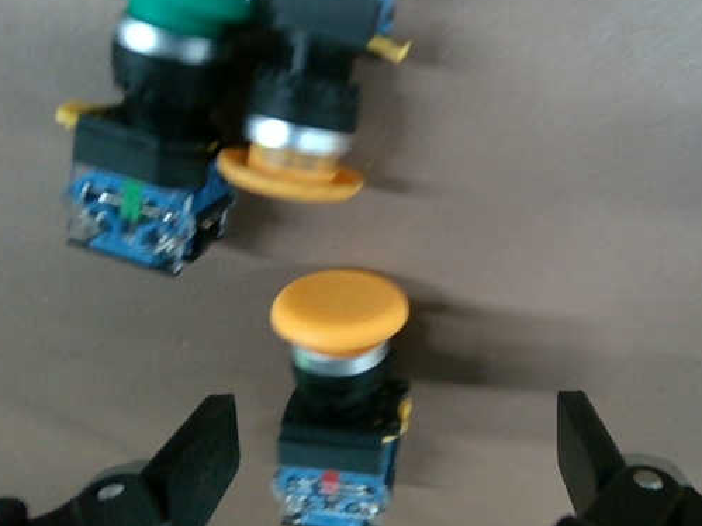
Input: Measure how far the yellow button at (339, 314) is from the gripper's fingertips. Give it in mm. Reply in plain English.
Output: Around 35 millimeters to the yellow button at (339, 314).
